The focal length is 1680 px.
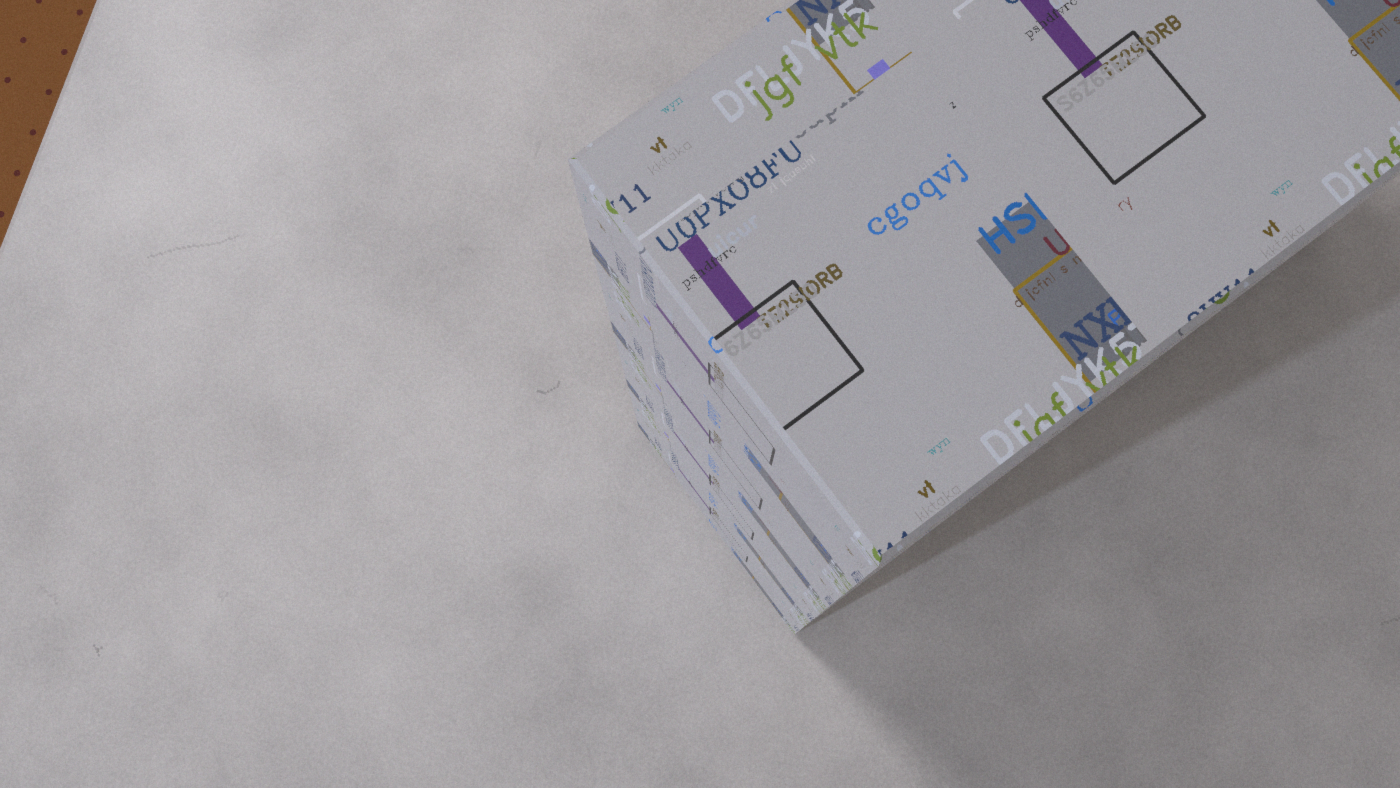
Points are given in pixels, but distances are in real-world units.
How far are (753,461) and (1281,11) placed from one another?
0.088 m

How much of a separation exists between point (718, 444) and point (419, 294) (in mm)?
161

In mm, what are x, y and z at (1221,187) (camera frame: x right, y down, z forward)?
(61, -24, 196)

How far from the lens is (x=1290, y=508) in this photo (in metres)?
0.388

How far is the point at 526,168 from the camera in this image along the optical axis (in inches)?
15.90

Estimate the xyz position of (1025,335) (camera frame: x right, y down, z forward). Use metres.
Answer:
(0.037, -0.007, 0.192)

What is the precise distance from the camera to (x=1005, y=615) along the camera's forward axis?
1.259 feet

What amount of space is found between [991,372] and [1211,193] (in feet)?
0.111

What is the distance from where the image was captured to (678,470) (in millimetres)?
367

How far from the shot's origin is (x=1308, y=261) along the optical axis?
1.307 feet

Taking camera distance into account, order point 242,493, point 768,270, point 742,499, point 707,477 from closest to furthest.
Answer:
point 768,270 → point 742,499 → point 707,477 → point 242,493

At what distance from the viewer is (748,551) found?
0.341m

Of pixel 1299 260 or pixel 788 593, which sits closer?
pixel 788 593

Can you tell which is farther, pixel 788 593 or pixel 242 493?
pixel 242 493

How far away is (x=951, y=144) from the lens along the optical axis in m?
0.197

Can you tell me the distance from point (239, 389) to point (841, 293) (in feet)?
0.777

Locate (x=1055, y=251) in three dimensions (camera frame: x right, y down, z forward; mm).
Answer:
(41, -17, 194)

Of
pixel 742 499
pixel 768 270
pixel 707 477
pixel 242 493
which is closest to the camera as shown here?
pixel 768 270

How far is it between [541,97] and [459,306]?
0.055 meters

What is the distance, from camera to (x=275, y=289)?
399 millimetres

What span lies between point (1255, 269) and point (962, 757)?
0.208 m

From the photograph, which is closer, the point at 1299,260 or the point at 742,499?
the point at 742,499

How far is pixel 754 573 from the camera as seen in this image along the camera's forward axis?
367mm
